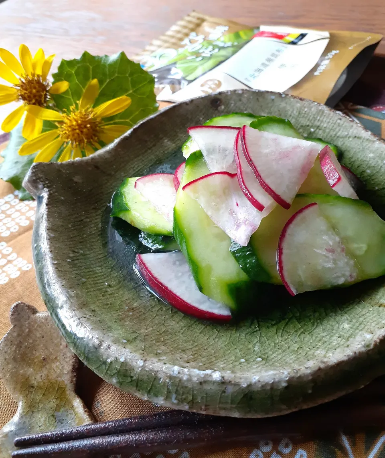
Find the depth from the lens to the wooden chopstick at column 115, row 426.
around 16.0 cm
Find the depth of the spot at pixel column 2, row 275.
around 21.7 cm
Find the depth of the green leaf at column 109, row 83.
around 24.3 cm
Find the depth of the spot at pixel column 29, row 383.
around 17.5 cm
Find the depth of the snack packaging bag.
around 29.3 cm
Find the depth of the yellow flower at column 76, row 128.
around 21.6 cm
